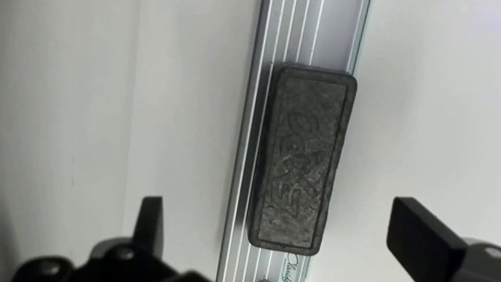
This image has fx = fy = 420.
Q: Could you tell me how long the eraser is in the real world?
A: That's around 128mm.
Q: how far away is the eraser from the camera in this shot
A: Looks like 284mm.
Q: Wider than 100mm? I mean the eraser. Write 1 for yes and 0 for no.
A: 0
